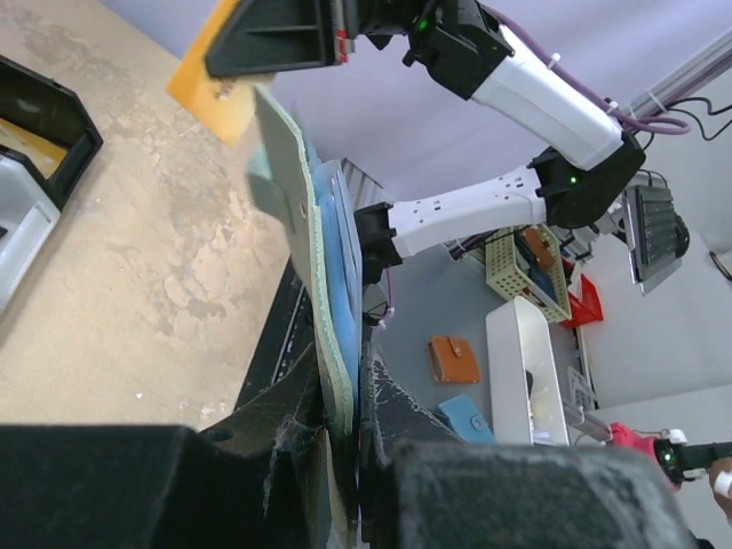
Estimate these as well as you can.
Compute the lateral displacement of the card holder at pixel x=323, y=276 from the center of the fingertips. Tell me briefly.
About 0.004 meters left, I think.

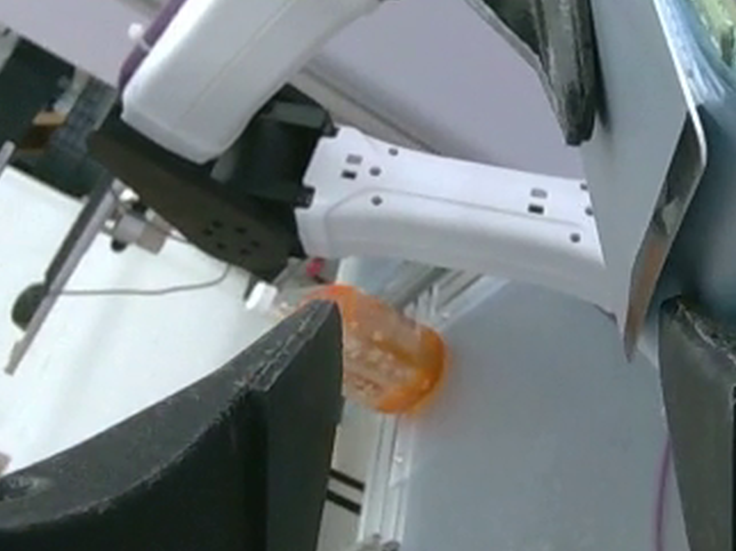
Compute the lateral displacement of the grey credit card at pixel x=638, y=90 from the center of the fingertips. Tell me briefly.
About 0.020 meters right, I think.

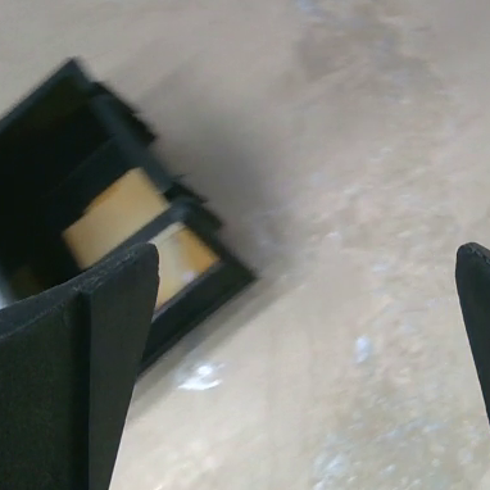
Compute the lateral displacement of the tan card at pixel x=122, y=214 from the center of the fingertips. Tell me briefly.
About 0.135 meters left, I think.

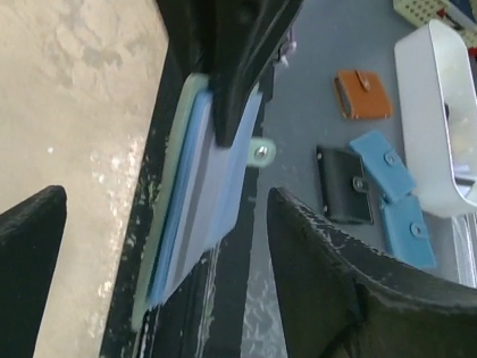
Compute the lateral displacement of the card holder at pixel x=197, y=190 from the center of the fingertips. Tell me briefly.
About 0.010 meters right, I think.

